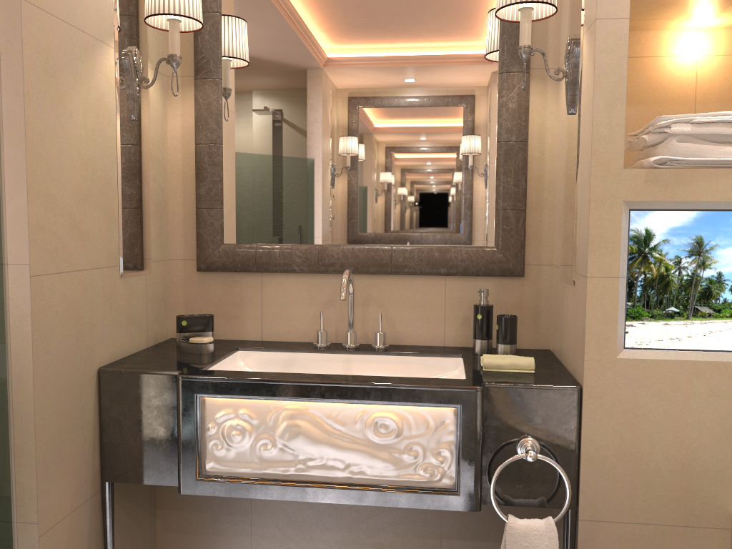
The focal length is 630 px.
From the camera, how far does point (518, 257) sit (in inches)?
81.8

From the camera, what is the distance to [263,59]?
2150 mm

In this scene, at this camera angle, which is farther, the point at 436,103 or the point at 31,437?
the point at 436,103

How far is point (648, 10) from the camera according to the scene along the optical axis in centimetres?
173

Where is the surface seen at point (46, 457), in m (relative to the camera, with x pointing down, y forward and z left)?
(0.45, 1.57, 0.79)

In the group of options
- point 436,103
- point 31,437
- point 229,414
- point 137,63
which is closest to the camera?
point 31,437

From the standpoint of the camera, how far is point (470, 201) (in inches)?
82.8

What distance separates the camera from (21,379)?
1.52 meters

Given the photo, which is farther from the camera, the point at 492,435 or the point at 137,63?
the point at 137,63

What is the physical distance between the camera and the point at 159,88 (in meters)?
2.16

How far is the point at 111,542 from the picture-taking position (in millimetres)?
1836

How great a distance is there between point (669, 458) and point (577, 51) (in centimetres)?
112

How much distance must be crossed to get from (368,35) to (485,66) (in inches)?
15.8

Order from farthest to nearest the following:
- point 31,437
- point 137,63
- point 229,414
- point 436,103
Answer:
point 436,103
point 137,63
point 229,414
point 31,437

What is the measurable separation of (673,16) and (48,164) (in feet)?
5.64

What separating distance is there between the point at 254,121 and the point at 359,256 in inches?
23.1

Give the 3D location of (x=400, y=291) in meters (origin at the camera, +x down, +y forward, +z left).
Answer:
(0.06, 2.17, -0.12)

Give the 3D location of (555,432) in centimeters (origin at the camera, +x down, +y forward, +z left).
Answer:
(41, 165, -49)

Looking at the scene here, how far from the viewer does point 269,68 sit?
2149mm

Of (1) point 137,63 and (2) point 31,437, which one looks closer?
(2) point 31,437

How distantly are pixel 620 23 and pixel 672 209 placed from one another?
477mm

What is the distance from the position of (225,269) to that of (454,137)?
35.6 inches

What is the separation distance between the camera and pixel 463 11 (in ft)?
6.75
